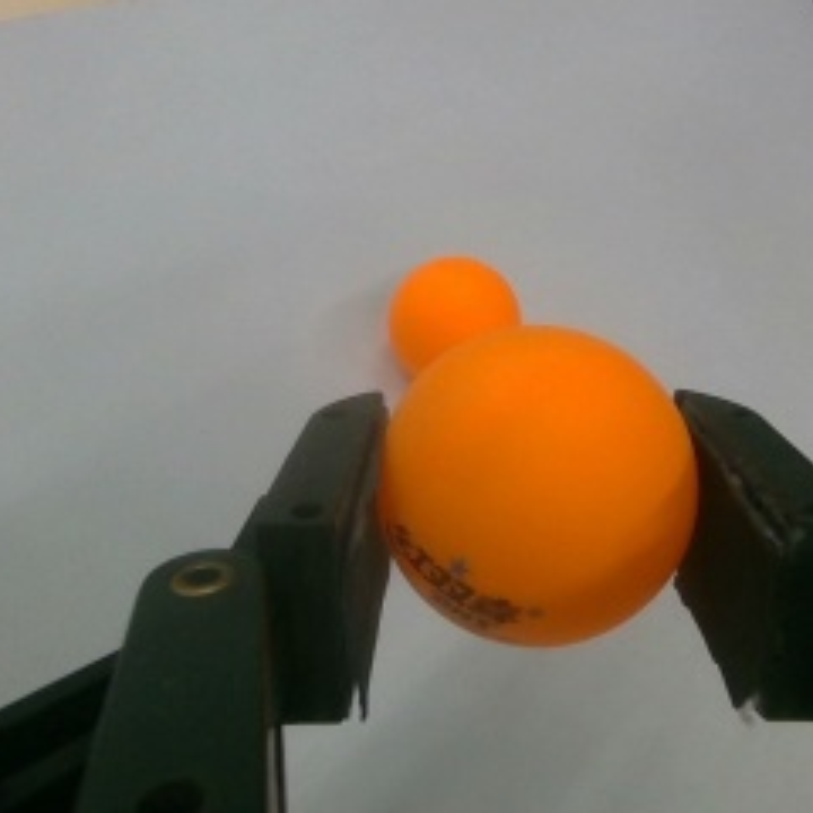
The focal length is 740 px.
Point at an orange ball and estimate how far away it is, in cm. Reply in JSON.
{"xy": [540, 459], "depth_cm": 6.7}
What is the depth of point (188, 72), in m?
0.285
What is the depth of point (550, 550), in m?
0.067
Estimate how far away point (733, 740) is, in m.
0.192
